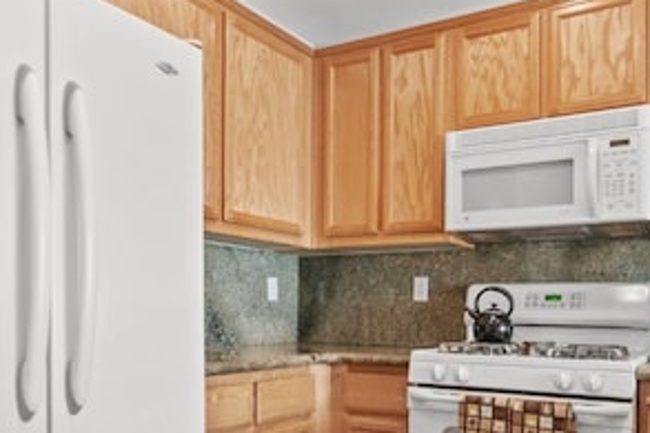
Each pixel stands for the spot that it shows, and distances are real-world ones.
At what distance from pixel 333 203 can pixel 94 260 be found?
1744 mm

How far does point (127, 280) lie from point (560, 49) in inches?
74.0

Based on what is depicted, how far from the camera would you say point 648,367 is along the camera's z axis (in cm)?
202

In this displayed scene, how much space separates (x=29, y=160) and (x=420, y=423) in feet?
5.20

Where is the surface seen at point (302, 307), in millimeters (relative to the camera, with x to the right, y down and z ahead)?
(-108, 473, 3415)

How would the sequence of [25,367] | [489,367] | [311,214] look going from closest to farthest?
[25,367] < [489,367] < [311,214]

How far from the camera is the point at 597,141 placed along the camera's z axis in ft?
7.80

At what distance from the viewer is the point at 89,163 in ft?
4.76

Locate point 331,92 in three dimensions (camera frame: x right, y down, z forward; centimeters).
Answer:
(4, -54, 317)

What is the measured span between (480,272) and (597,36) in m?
1.03

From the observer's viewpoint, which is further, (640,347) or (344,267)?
(344,267)

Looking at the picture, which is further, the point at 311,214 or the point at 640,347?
the point at 311,214

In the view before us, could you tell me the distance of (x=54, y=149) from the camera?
1407mm

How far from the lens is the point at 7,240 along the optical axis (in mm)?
1301

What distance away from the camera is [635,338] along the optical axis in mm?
2409

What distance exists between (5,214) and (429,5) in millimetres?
2071

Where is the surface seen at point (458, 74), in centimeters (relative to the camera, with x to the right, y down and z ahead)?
(55, -56, 284)

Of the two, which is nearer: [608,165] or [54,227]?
[54,227]

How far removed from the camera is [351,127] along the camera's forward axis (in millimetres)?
3102

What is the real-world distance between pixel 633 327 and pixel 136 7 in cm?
206

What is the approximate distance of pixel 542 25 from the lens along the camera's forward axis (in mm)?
2671

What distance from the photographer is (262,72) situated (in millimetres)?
2906

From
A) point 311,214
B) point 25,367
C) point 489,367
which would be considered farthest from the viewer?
point 311,214
